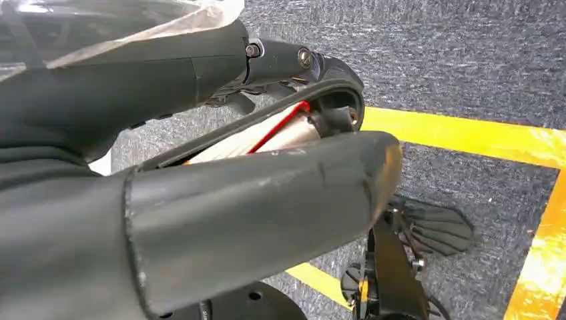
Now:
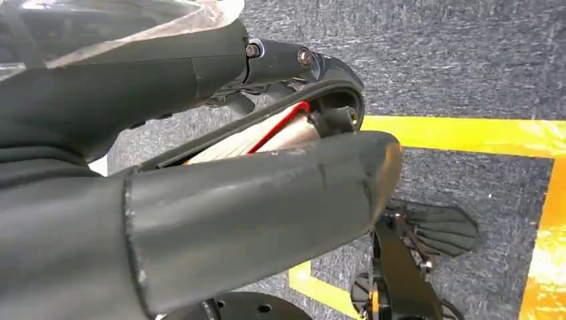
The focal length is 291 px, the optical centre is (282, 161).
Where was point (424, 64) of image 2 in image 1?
[439, 60]
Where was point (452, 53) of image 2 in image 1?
[470, 50]
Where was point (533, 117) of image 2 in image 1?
[545, 125]
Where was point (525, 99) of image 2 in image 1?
[539, 106]
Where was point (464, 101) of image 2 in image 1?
[475, 102]
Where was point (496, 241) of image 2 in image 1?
[491, 245]
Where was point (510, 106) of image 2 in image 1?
[523, 111]
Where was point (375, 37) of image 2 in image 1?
[392, 27]
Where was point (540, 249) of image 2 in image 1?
[533, 257]
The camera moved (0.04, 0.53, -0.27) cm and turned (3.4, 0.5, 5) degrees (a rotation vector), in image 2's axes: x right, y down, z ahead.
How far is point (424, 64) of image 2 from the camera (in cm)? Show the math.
Same point in image 1: (439, 60)
Lens distortion: small
Without the rotation = (439, 60) rotated by (-3.4, -0.5, -5) degrees = (424, 67)
Parallax in y = 67 - 64 = 3 px, too small to triangulate
Depth ≈ 54.3 cm
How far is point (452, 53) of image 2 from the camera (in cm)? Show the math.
Same point in image 1: (470, 50)
Lens distortion: small
Without the rotation = (470, 50) rotated by (-3.4, -0.5, -5) degrees = (453, 55)
Parallax in y = 55 - 53 = 2 px, too small to triangulate
Depth ≈ 51.4 cm
